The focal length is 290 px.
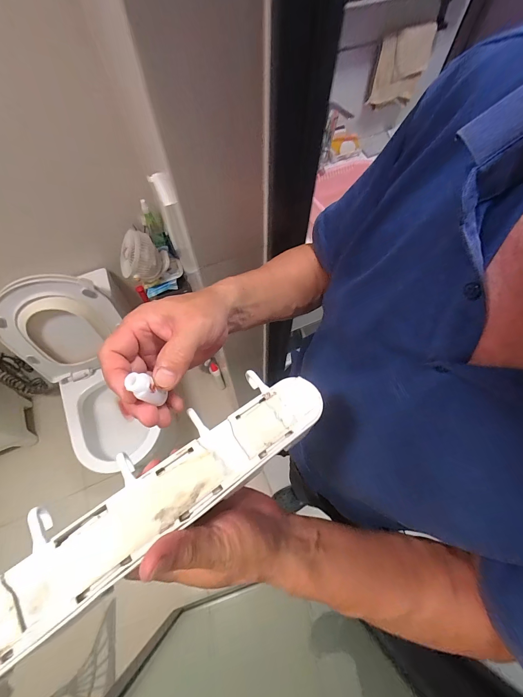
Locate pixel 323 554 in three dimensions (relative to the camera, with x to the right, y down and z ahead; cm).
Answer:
(5.5, 18.1, 25.8)

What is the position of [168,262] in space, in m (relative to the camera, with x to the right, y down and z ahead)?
(-0.316, -0.291, 0.992)

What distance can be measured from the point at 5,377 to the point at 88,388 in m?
0.442

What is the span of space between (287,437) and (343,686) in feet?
3.926

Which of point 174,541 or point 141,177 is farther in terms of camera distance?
point 141,177

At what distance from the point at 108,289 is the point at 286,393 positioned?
104.1 centimetres

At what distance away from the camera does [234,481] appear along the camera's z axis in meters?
0.219

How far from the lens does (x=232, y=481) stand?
219 millimetres

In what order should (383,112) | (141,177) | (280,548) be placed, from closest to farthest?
(280,548)
(141,177)
(383,112)

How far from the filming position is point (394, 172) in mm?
252

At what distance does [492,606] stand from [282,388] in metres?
0.250

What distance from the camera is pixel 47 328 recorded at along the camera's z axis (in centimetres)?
98.3

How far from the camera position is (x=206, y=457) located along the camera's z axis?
22.6 centimetres

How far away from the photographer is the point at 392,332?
0.836 ft

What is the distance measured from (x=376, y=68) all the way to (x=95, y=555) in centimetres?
128.2

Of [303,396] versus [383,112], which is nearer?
[303,396]

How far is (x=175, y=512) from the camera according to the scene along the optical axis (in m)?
0.205

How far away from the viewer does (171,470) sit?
220 mm

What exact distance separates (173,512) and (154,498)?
0.65 inches

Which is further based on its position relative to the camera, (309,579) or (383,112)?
(383,112)

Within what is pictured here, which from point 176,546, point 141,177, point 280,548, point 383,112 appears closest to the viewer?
point 176,546

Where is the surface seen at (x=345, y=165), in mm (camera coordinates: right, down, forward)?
(304, -661, 1056)

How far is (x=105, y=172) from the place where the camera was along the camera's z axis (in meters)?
0.768
